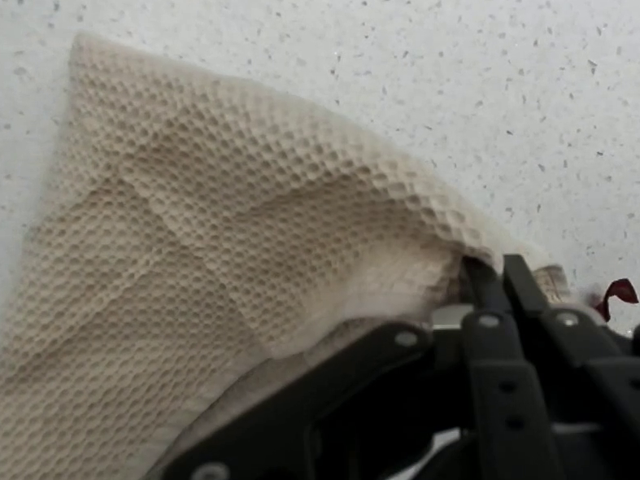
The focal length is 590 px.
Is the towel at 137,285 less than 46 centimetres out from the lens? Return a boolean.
True
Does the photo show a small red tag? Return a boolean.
True
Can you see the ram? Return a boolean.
False
